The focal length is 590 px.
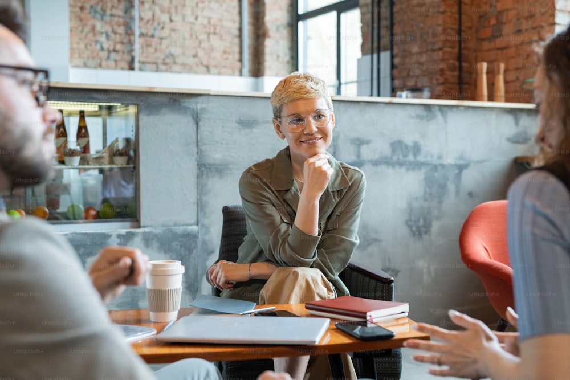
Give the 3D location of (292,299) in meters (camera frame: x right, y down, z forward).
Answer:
(0.02, 0.33, 1.75)

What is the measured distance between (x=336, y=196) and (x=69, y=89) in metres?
1.40

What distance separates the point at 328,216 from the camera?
7.01 feet

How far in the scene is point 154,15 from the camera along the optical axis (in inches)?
285

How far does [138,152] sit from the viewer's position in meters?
2.88

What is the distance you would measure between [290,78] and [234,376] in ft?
3.60

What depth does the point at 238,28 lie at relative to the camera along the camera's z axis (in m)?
7.80

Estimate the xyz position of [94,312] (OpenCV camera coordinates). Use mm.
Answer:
(-217, 139, 667)

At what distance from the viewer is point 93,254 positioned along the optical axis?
109 inches

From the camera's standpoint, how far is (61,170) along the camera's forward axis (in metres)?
2.78

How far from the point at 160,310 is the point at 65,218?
59.9 inches

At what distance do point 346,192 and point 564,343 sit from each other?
1.37 metres

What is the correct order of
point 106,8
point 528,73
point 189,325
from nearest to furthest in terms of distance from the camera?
1. point 189,325
2. point 528,73
3. point 106,8

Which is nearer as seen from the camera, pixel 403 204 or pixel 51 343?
pixel 51 343

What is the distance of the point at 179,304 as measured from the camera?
1.49 metres

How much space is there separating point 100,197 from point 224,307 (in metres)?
1.55

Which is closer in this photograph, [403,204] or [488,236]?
[488,236]

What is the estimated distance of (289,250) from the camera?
6.38ft

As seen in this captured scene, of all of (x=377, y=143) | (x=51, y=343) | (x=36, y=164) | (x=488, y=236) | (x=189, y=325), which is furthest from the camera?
(x=377, y=143)

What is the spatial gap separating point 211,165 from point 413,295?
4.97 feet

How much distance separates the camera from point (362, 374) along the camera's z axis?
59.2 inches

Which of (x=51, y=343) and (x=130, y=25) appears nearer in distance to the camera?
(x=51, y=343)

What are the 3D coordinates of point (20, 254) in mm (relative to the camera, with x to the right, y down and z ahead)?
(-294, 72, 651)
